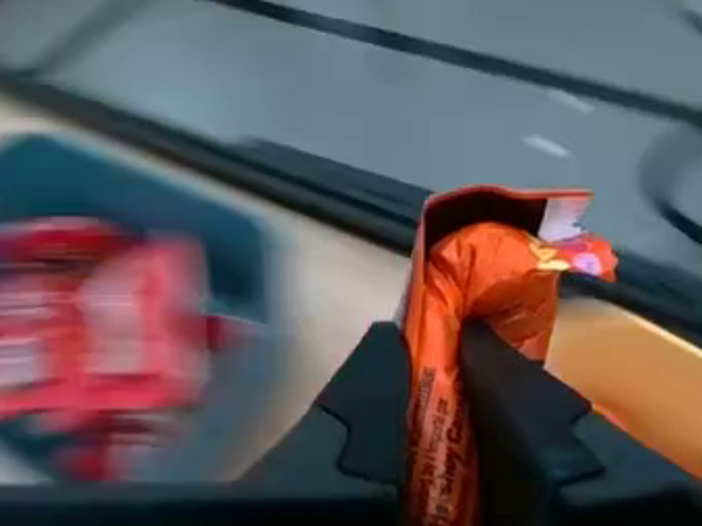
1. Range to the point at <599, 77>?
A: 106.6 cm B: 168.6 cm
B
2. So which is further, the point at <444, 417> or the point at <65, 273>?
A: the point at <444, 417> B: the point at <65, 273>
B
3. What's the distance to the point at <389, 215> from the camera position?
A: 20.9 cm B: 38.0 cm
B
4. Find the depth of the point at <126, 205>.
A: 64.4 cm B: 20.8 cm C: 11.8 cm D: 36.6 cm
D
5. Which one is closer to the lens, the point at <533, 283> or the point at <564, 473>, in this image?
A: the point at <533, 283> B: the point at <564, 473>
B
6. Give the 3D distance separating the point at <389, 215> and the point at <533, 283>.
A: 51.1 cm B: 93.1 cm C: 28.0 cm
C
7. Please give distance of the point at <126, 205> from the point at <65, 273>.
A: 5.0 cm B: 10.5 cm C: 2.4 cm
A
